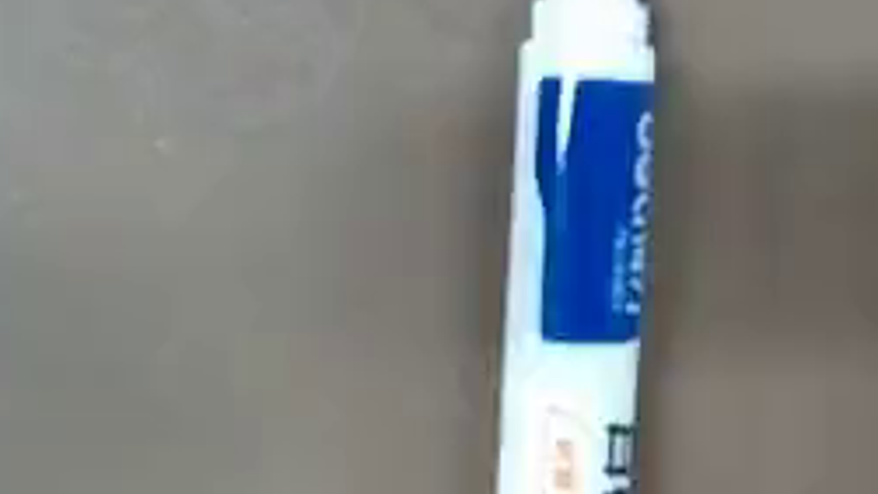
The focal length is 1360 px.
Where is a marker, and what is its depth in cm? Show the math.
Pixel: (582, 64)
Opposite edges: (503, 402), (635, 410)
Span in the image = sqrt((635 - 503)^2 + (410 - 402)^2) = 132 px
Real span: about 1.4 cm
Depth = focal length * real span / span in the image = 1360 * 1.4 / 132 = 14.4 cm
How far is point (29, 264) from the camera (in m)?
0.157
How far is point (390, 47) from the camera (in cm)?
15.4
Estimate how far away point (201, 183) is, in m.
0.156
